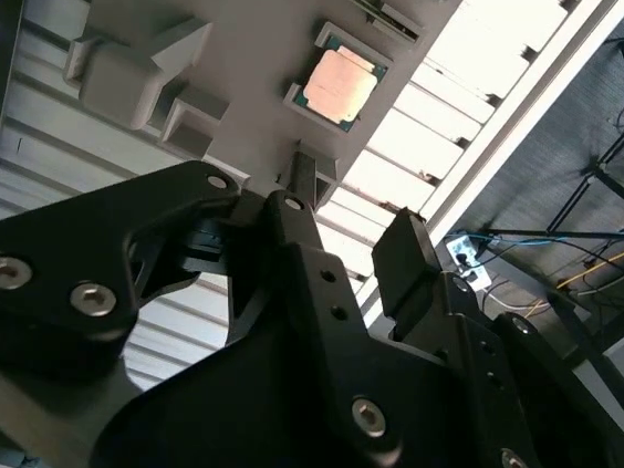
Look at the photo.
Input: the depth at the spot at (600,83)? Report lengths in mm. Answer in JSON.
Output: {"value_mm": 1118}
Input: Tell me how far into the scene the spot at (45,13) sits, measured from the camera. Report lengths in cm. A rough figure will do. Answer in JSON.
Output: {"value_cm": 30}
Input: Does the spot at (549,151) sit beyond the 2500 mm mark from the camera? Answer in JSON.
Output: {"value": false}
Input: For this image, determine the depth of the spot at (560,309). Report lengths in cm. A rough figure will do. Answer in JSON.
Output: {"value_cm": 141}
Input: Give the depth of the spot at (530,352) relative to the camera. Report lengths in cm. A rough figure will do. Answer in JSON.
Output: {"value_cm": 10}
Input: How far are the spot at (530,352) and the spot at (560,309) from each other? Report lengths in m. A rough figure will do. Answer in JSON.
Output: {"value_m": 1.53}
